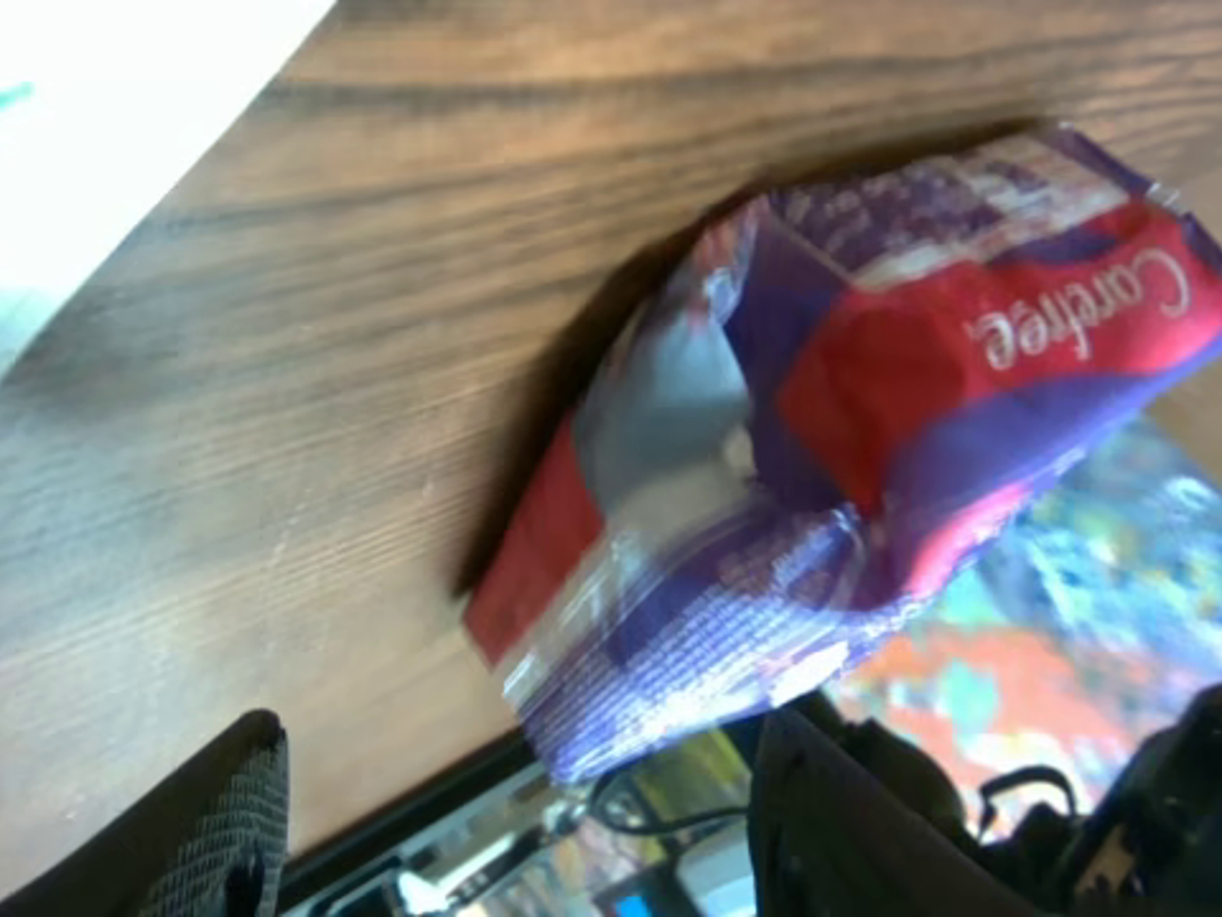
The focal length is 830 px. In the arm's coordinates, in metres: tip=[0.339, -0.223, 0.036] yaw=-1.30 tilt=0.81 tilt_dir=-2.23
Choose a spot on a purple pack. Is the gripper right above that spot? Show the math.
Purple pack: pixel (925, 317)
Spot straight below the gripper: (321, 452)
Gap right in the picture: about 0.079 m
Gap up in the picture: about 0.010 m
Picture right, in the arm's axes = (cos(yaw), sin(yaw)) = (cos(-1.30), sin(-1.30)) = (0.267, -0.964)
Picture up, in the arm's axes = (-sin(yaw), cos(yaw)) = (0.964, 0.267)
Move = gap right * picture right + gap up * picture up = 0.079 * (0.267, -0.964) + 0.010 * (0.964, 0.267) = (0.031, -0.073) m
Target = tip + move = (0.339, -0.223) + (0.031, -0.073) = (0.370, -0.296) m
Distance to move = sqrt(0.031^2 + (-0.073)^2) = 0.079 m
Lined up (within 0.02 m)? 0.079 >= 0.02, so no
